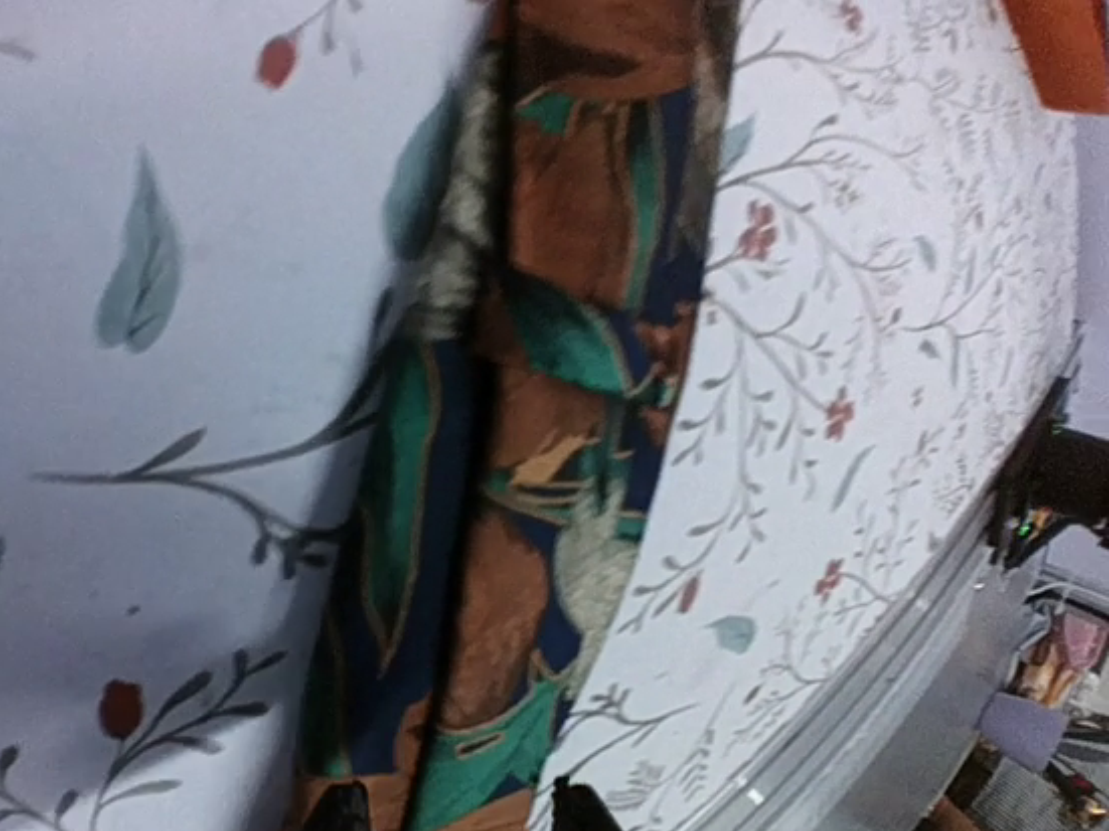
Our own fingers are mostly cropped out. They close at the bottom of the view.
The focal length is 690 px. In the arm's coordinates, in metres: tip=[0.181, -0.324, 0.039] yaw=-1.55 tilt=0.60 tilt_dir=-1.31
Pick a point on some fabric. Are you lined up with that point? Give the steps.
Fabric: pixel (538, 355)
Going straight down, the gripper lands at: (387, 732)
Error right in the image ≈ 0.024 m
Error up in the image ≈ 0.064 m
Image right, in the arm's axes = (cos(yaw), sin(yaw)) = (cos(-1.55), sin(-1.55)) = (0.021, -1.000)
Image up, in the arm's axes = (-sin(yaw), cos(yaw)) = (1.000, 0.021)
Move = error right × image right + error up × image up = 0.024 × (0.021, -1.000) + 0.064 × (1.000, 0.021) = (0.065, -0.023) m
Goal = tip + move = (0.181, -0.324) + (0.065, -0.023) = (0.246, -0.347) m
Distance to move = √(0.065² + (-0.023)²) = 0.069 m
Lined up (within 0.02 m)? 0.069 ≥ 0.02, so no
